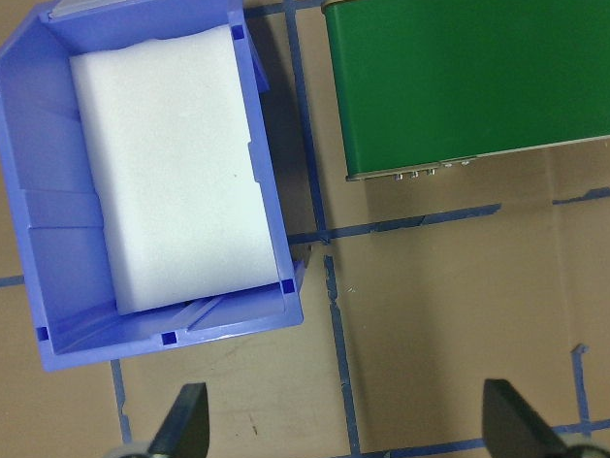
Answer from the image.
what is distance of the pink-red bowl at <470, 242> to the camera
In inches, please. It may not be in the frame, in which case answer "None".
None

Is a blue bin in the frame?
yes

